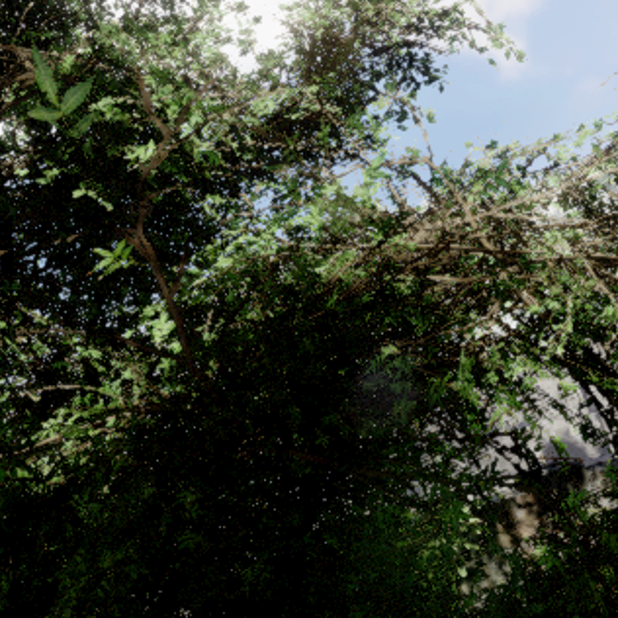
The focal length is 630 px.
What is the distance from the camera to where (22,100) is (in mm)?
4116

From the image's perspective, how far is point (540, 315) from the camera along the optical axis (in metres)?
2.72

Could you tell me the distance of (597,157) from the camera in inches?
220

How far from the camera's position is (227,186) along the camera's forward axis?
5.37 metres

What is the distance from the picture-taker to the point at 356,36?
5575mm

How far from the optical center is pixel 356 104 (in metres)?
5.76

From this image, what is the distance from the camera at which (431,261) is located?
2314mm

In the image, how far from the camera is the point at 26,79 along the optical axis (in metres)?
3.91
